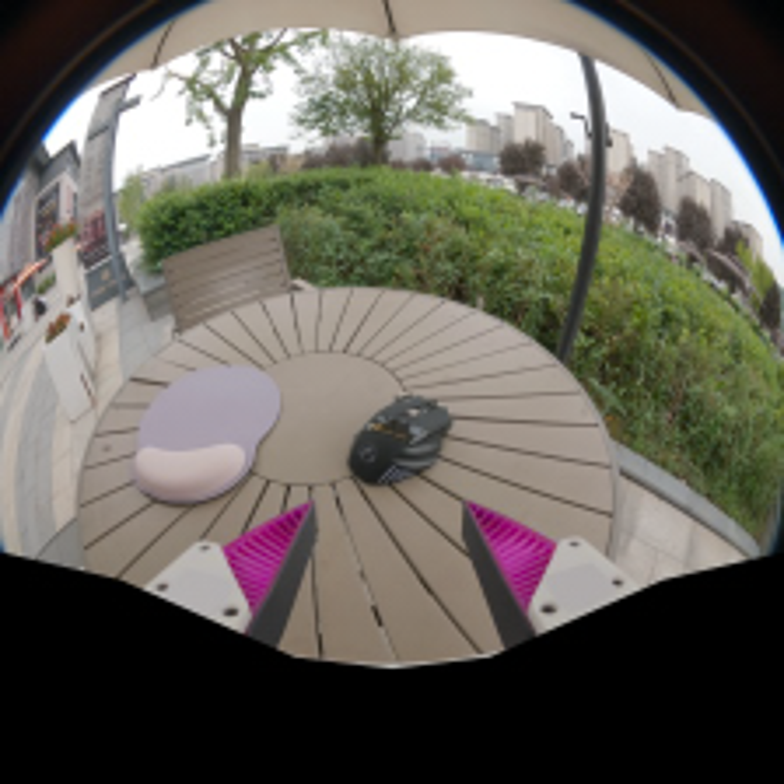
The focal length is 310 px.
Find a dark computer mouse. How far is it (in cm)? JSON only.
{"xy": [404, 439], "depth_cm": 30.7}
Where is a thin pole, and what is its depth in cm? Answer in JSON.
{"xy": [593, 232], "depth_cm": 61.1}
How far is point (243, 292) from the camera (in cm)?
101.5
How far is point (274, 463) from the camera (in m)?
0.32
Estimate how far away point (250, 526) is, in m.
0.26
